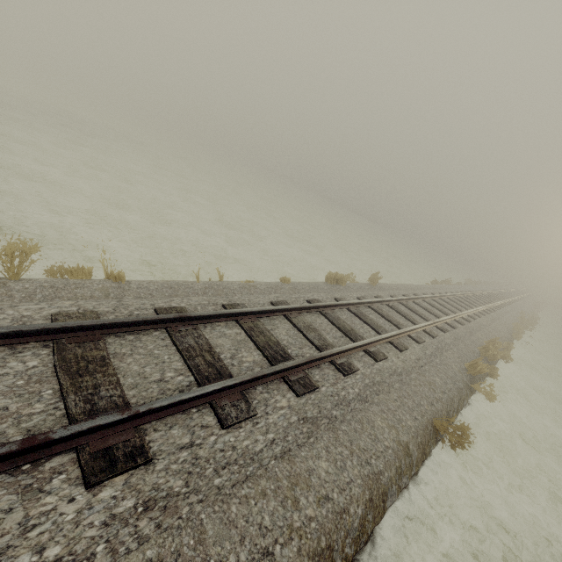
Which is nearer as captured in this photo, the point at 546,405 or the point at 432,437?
the point at 432,437

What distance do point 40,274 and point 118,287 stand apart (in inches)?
99.6

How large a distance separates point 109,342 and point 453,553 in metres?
6.42

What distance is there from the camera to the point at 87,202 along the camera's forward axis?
10.8 metres

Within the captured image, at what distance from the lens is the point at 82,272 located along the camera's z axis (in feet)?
18.1

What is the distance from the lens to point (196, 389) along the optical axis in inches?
139

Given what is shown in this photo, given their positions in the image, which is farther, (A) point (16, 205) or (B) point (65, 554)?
(A) point (16, 205)

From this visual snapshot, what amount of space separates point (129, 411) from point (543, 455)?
11475 mm

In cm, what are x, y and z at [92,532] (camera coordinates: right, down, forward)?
(-152, 202, 226)

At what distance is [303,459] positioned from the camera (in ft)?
12.2

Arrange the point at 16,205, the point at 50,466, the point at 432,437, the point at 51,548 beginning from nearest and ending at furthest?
the point at 51,548 → the point at 50,466 → the point at 432,437 → the point at 16,205

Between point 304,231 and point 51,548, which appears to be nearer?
point 51,548

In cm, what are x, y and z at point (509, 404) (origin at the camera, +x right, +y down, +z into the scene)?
(855, 461, 1051)

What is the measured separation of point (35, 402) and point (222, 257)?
9.18 meters

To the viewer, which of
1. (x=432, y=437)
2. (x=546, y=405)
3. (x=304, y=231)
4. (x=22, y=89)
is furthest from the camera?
(x=22, y=89)

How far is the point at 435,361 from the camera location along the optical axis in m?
8.28

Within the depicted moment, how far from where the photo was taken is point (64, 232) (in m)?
8.26

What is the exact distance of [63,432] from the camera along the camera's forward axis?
255cm

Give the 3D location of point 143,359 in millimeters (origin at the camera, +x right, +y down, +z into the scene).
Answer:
(-1912, 1094, 3910)

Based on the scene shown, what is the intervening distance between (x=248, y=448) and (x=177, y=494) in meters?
0.93

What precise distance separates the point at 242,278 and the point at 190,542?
28.2 feet

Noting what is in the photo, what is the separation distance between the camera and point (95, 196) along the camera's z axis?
38.2 feet
